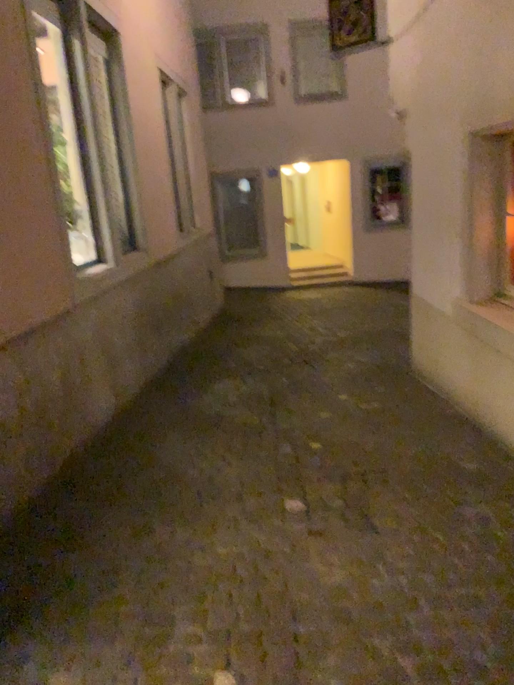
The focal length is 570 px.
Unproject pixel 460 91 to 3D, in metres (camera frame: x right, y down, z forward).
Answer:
(1.24, -1.48, 3.47)

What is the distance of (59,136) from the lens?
3.90 meters

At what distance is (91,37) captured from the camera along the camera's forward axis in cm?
462

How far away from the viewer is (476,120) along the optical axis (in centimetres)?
328

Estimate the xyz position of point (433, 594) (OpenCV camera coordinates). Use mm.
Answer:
(628, 915, 2018)

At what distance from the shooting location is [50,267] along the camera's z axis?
11.3ft

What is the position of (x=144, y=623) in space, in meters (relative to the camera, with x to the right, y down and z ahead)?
(-0.39, 1.01, 2.00)

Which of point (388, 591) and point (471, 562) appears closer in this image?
point (388, 591)

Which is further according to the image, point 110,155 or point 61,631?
point 110,155

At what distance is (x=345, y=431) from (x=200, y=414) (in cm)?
123

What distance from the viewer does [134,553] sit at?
247 cm

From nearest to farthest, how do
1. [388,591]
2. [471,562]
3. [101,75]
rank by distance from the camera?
[388,591] < [471,562] < [101,75]

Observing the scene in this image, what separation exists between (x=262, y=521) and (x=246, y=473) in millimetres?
614

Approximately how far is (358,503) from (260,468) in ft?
2.43

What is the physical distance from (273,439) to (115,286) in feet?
6.08

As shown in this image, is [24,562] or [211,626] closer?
[211,626]

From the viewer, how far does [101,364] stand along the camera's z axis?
4.16m

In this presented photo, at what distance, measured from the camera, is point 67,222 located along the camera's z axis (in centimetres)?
397

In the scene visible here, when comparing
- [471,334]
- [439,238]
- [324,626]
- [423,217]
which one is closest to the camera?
[324,626]

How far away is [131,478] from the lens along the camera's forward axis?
3.29 meters

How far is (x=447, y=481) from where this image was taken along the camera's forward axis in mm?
2920

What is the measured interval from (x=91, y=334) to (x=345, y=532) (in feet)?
7.63

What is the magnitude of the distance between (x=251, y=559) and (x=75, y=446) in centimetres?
165
